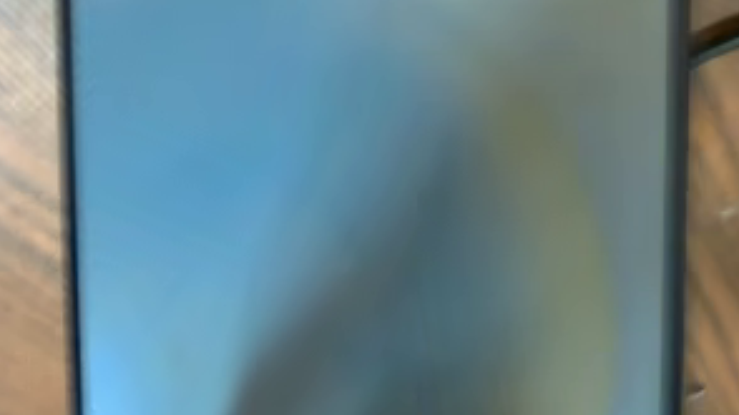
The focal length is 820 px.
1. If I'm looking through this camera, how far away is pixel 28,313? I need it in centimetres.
About 27.1cm
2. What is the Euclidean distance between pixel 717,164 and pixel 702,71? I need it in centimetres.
About 2.7cm
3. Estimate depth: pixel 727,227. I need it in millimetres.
About 210mm
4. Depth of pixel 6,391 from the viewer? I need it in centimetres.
About 30.2cm
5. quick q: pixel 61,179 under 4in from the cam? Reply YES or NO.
NO
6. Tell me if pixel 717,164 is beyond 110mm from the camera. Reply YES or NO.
YES
